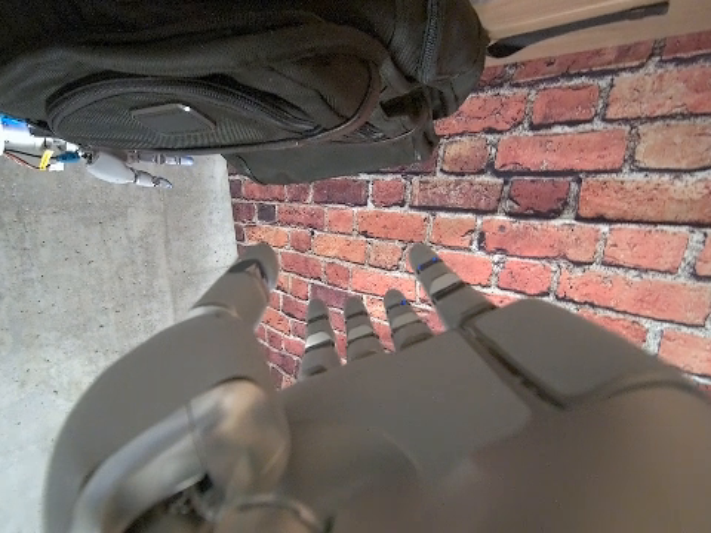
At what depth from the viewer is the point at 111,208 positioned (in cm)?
88.0

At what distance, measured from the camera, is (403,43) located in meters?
0.240

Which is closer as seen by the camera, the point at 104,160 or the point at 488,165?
the point at 104,160

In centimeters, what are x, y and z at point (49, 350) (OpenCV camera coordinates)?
(-84.2, 21.2, 81.1)

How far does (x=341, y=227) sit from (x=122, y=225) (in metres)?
0.656

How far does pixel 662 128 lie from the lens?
536 millimetres

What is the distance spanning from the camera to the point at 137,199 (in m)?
0.934

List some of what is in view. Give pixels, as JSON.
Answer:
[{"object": "backpack", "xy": [222, 74]}]

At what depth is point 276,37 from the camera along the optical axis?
0.139m

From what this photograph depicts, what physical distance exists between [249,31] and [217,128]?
0.114 meters

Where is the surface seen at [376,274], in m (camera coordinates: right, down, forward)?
(0.048, 0.020, 0.837)

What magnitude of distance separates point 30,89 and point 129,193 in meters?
0.859

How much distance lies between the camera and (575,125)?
1.919ft

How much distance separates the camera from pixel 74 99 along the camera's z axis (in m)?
0.204

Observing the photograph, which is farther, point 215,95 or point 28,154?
point 28,154

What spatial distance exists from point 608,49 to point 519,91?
0.387ft

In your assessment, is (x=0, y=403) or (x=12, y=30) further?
(x=0, y=403)

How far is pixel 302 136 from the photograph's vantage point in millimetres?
237
